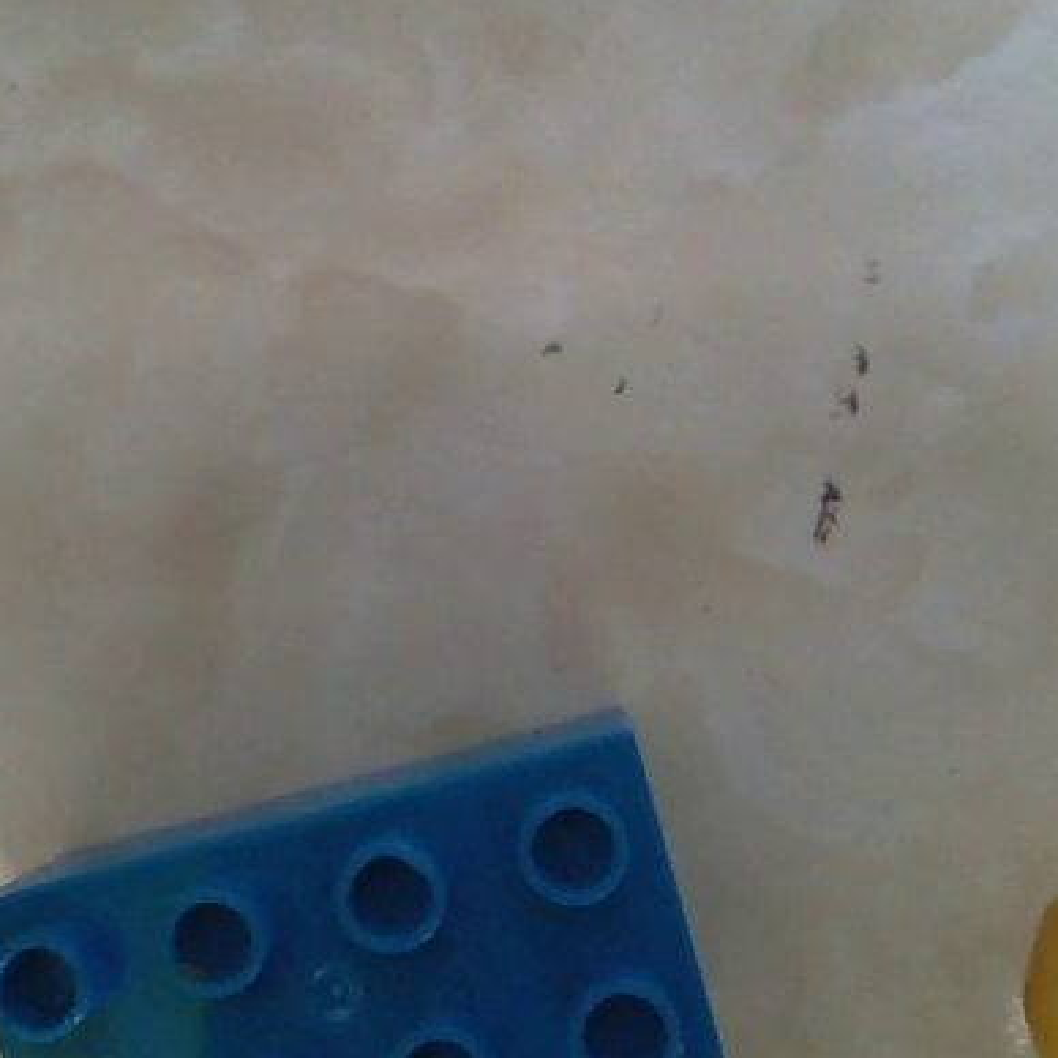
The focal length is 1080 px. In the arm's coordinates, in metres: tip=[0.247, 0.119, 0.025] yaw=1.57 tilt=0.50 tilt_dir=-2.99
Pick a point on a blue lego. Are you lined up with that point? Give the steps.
Blue lego: at (437, 953)
Going straight down, the gripper lands at: (509, 954)
Gap right in the image: about -0.006 m
Gap up in the image: about 0.001 m
Image right, in the arm's axes = (cos(yaw), sin(yaw)) = (cos(1.57), sin(1.57)) = (0.001, 1.000)
Image up, in the arm's axes = (-sin(yaw), cos(yaw)) = (-1.000, 0.001)
Move = gap right * image right + gap up * image up = -0.006 * (0.001, 1.000) + 0.001 * (-1.000, 0.001) = (-0.001, -0.006) m
Target = tip + move = (0.247, 0.119) + (-0.001, -0.006) = (0.246, 0.113) m
Distance to move = sqrt((-0.001)^2 + (-0.006)^2) = 0.006 m
Lined up (within 0.02 m)? 0.006 < 0.02, so yes
